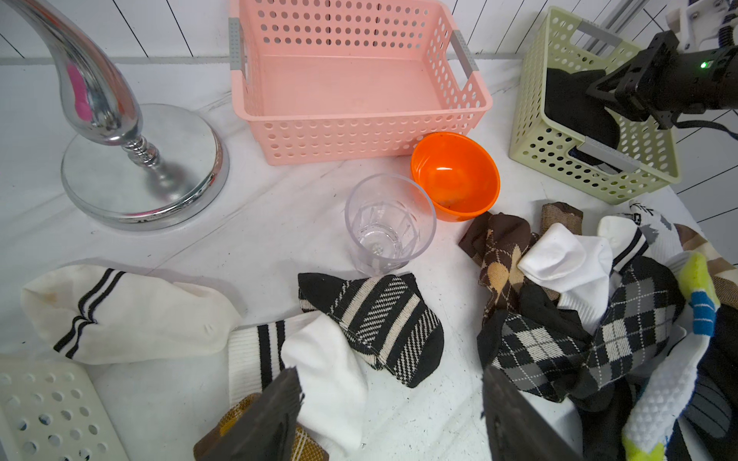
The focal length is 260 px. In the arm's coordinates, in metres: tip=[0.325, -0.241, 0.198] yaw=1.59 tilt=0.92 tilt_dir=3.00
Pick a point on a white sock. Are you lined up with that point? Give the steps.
White sock: pixel (331, 359)
Going straight down, the gripper lands at: (345, 366)
Offset right in the image ≈ -0.013 m
Offset up in the image ≈ 0.005 m
Image right, in the arm's axes = (cos(yaw), sin(yaw)) = (cos(1.59), sin(1.59)) = (-0.019, 1.000)
Image up, in the arm's axes = (-sin(yaw), cos(yaw)) = (-1.000, -0.019)
Move = offset right * image right + offset up * image up = -0.013 * (-0.019, 1.000) + 0.005 * (-1.000, -0.019) = (-0.005, -0.013) m
Target = tip + move = (0.325, -0.241) + (-0.005, -0.013) = (0.320, -0.254) m
Length of the move = sqrt((-0.005)^2 + (-0.013)^2) = 0.014 m
Lined up (within 0.02 m)? 0.014 < 0.02, so yes
